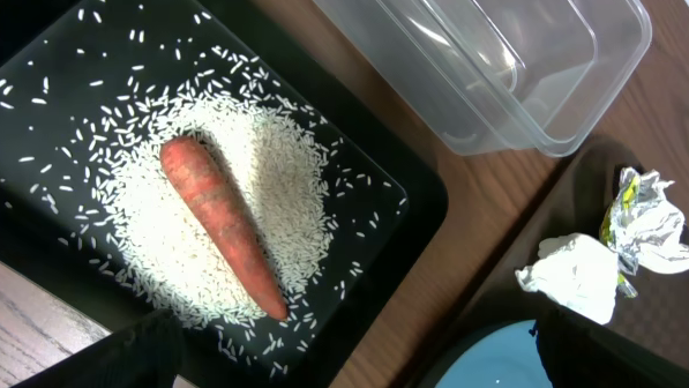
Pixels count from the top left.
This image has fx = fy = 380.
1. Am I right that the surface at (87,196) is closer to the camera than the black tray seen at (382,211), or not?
Yes.
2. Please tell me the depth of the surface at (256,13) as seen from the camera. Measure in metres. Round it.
0.23 m.
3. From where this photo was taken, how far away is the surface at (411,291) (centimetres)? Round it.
29 cm.
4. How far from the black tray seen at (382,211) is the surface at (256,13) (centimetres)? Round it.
16 cm.
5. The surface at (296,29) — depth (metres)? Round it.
0.27 m.
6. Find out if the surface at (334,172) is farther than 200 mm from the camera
Yes.
